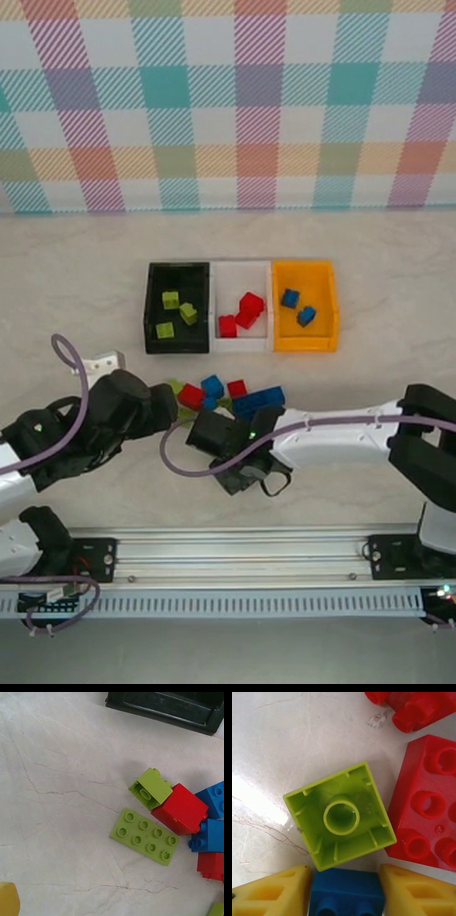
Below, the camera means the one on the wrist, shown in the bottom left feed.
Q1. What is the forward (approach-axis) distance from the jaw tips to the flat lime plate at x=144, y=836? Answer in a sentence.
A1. The flat lime plate at x=144, y=836 lies ahead of the gripper tips, along the gripper axis, by 127mm.

